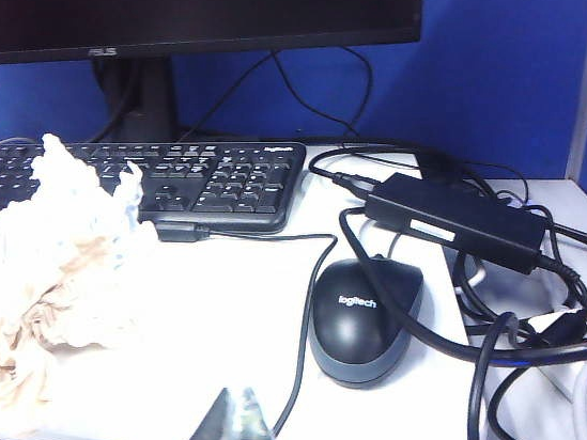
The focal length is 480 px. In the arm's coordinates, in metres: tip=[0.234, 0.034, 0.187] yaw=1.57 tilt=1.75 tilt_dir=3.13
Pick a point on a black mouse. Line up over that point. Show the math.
Black mouse: at (365, 319)
Where the gripper would land: below the image
Offset right in the image ≈ 0.042 m
Offset up in the image ≈ 0.135 m
Image right, in the arm's axes = (cos(yaw), sin(yaw)) = (cos(1.57), sin(1.57)) = (0.001, 1.000)
Image up, in the arm's axes = (-sin(yaw), cos(yaw)) = (-1.000, 0.001)
Move = offset right × image right + offset up × image up = 0.042 × (0.001, 1.000) + 0.135 × (-1.000, 0.001) = (-0.135, 0.042) m
Target = tip + move = (0.234, 0.034) + (-0.135, 0.042) = (0.099, 0.076) m
Length of the move = √((-0.135)² + 0.042²) = 0.141 m
Lined up already (within 0.02 m)? 0.141 ≥ 0.02, so no
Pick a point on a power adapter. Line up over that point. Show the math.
Power adapter: at (457, 221)
Where the gripper would land: below the image
Offset right in the image ≈ 0.127 m
Offset up in the image ≈ 0.260 m
Image right, in the arm's axes = (cos(yaw), sin(yaw)) = (cos(1.57), sin(1.57)) = (0.001, 1.000)
Image up, in the arm's axes = (-sin(yaw), cos(yaw)) = (-1.000, 0.001)
Move = offset right × image right + offset up × image up = 0.127 × (0.001, 1.000) + 0.260 × (-1.000, 0.001) = (-0.260, 0.127) m
Target = tip + move = (0.234, 0.034) + (-0.260, 0.127) = (-0.026, 0.161) m
Length of the move = √((-0.260)² + 0.127²) = 0.289 m
Lined up already (within 0.02 m)? 0.289 ≥ 0.02, so no
